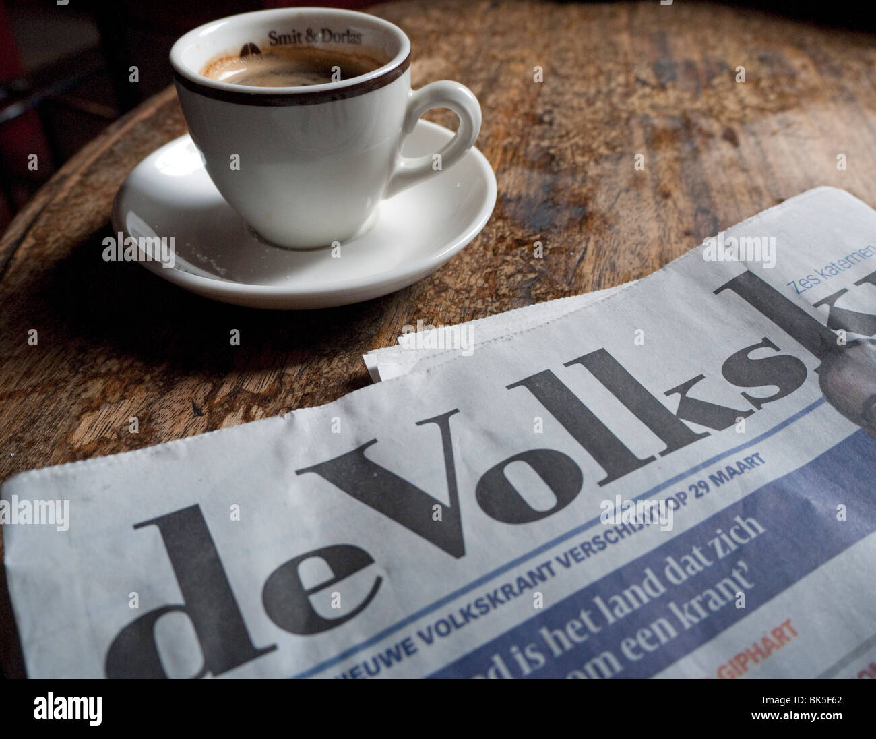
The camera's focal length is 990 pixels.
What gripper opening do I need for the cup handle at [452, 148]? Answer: 0.026 m
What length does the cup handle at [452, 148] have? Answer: 0.047 m
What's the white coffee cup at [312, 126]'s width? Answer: 0.081 m
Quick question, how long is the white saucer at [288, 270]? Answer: 0.135 m
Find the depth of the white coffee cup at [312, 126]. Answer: 0.321 m
